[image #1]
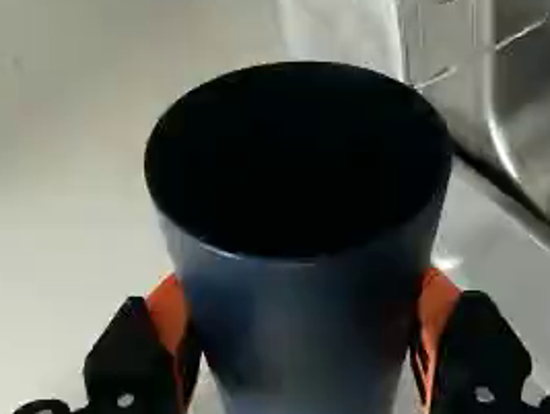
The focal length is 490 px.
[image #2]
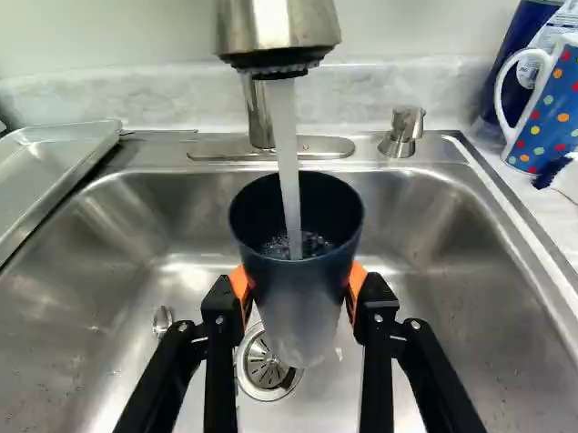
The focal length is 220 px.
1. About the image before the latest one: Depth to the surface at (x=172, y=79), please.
roughly 425 mm
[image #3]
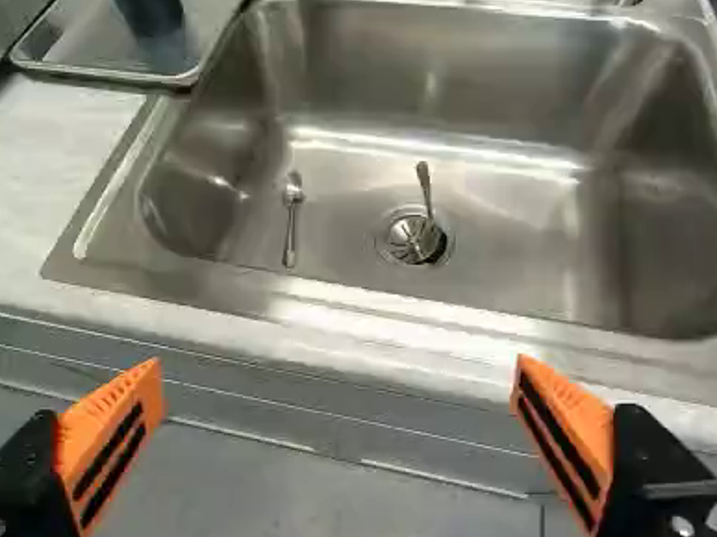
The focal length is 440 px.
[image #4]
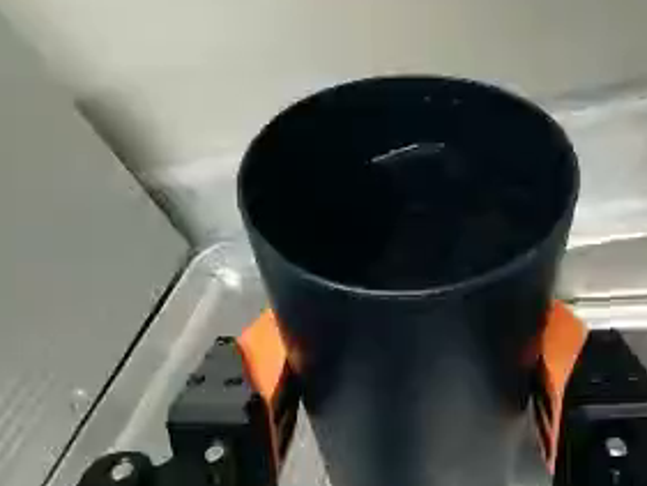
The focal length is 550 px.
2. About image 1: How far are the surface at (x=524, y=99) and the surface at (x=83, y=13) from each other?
roughly 335 mm
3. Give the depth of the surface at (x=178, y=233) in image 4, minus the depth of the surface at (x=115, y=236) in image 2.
222 mm
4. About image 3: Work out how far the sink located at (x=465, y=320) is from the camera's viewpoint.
roughly 347 mm
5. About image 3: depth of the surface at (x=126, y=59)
roughly 501 mm
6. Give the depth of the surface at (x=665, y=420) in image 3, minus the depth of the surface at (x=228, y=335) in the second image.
196 mm
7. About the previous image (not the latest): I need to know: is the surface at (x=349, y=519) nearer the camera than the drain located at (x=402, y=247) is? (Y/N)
N
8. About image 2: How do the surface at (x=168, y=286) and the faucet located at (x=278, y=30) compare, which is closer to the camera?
the faucet located at (x=278, y=30)
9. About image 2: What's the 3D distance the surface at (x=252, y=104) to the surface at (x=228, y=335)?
roughly 256 mm
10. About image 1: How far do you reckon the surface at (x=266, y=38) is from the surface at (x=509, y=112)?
roughly 212 mm
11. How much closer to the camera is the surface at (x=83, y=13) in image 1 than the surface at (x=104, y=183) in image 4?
129 mm
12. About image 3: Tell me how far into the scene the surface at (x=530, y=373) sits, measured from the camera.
roughly 168 mm
